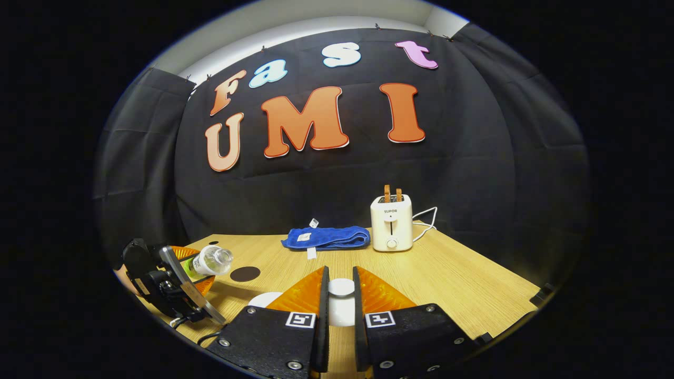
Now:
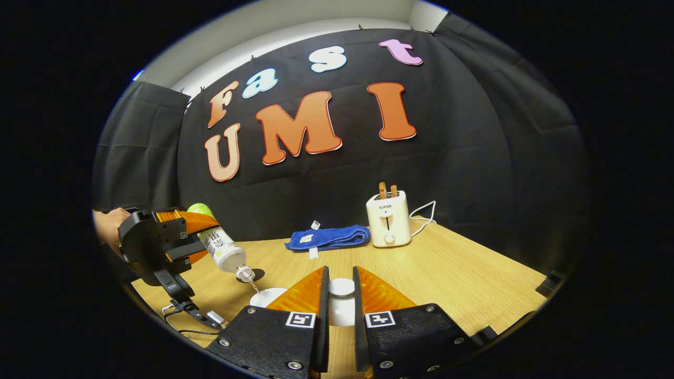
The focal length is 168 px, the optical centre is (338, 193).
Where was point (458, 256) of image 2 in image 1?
[459, 265]
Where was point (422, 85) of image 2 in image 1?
[435, 89]
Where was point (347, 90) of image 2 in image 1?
[359, 88]
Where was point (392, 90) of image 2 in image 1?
[404, 92]
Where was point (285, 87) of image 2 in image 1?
[294, 79]
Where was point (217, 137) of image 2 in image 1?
[218, 125]
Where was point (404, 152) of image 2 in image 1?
[411, 155]
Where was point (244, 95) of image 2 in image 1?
[251, 84]
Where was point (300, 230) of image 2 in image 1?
[298, 228]
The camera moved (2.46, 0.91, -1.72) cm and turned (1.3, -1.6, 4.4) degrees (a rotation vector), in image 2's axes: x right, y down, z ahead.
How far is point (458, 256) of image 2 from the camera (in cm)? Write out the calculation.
Same point in image 1: (459, 265)
Lens distortion: too large to triangulate
Depth by eye ~ 26.1 cm
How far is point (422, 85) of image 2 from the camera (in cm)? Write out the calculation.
Same point in image 1: (435, 89)
Lens distortion: too large to triangulate
Depth by eye ~ 50.3 cm
